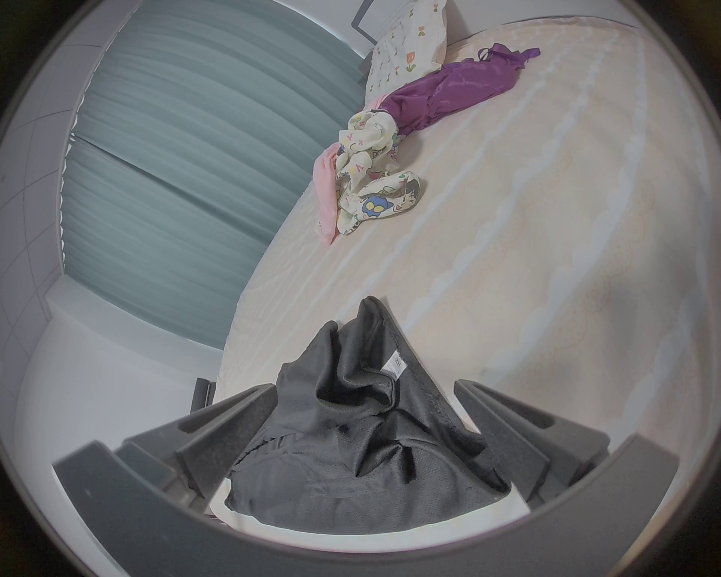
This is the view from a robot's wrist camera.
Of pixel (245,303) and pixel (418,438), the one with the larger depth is pixel (245,303).
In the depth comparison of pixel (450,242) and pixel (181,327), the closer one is pixel (450,242).
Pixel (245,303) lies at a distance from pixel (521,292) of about 1190 mm.
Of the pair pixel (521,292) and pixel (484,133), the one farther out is pixel (484,133).
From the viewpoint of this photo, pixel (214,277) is 1603 mm away.
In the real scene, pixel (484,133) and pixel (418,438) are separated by 312 mm, point to point.
